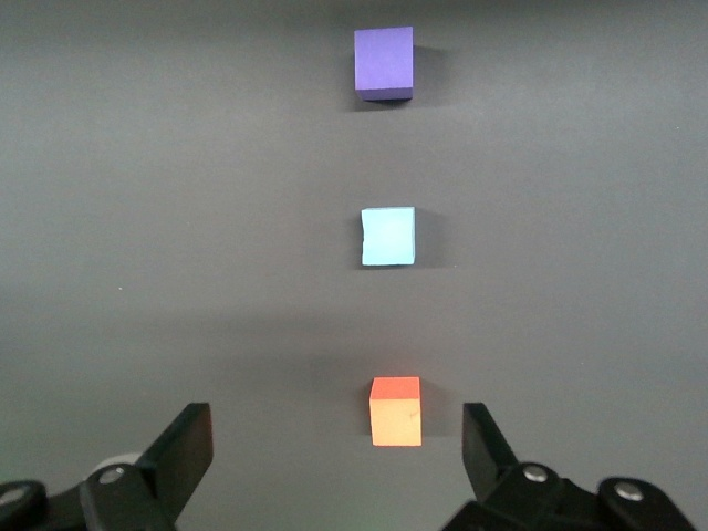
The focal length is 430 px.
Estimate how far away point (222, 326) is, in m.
0.591
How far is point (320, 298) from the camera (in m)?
0.565
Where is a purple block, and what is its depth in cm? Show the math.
Pixel: (382, 50)
Edge pixels: (355, 64), (412, 63)
Size in the image = √((412 − 355)² + (64 − 63)²) = 57 px
Actual size ≈ 6.1 cm
Distance = focal length × actual size ÷ size in the image = 430 × 6.1 ÷ 57 = 46.0 cm
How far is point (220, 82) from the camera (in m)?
0.532
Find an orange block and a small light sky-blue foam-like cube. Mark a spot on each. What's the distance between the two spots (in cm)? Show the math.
Orange block: pixel (394, 401), depth ≈ 51.8 cm
Small light sky-blue foam-like cube: pixel (389, 227), depth ≈ 48.8 cm
Gap in the image plane ≈ 20.8 cm
Depth gap = 51.8 − 48.8 = 3.0 cm
Distance = √(gap in the image plane² + depth gap²) = √(20.8² + 3.0²) = 21.0 cm
